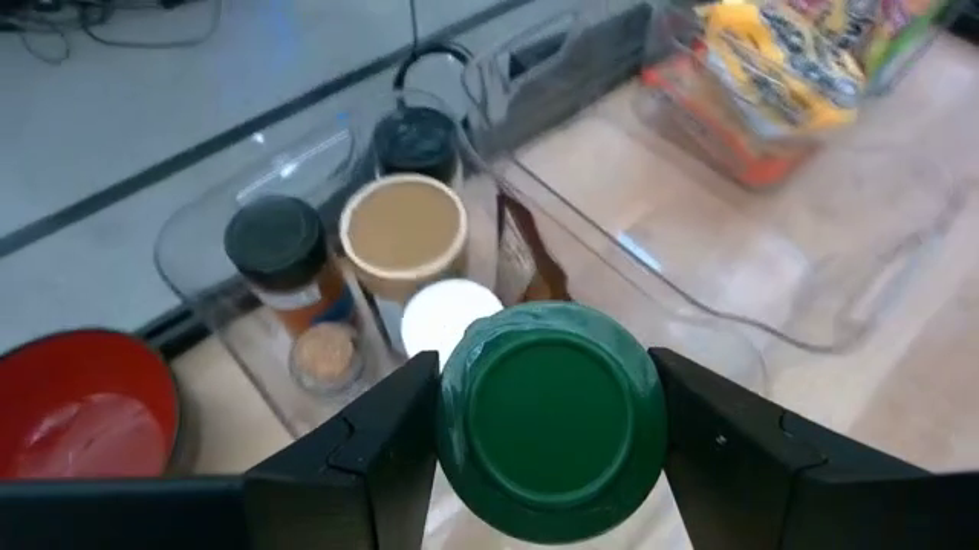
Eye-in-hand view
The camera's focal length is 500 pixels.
From the viewpoint of someone standing in front of the camera but facing toward the lens, on which side, left or right, does the green lid at <552, 404> sit relative to the jar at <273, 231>?
A) left B) right
Answer: A
Does moving the jar a short way to the right in the image take it farther from the green lid at <552, 404>?
A) no B) yes
Answer: A
Suppose both were swapped for identical balls at the same spots. Which ball would appear larger, the jar or the green lid at <552, 404>?
A) the green lid B) the jar
Answer: A
Scanning this photo from top to bottom, which of the green lid at <552, 404> or the jar do you reach last?
A) the jar B) the green lid
Answer: B
Reading the picture as a north-up map, is the green lid at <552, 404> further north than the jar?
A) no B) yes
Answer: A
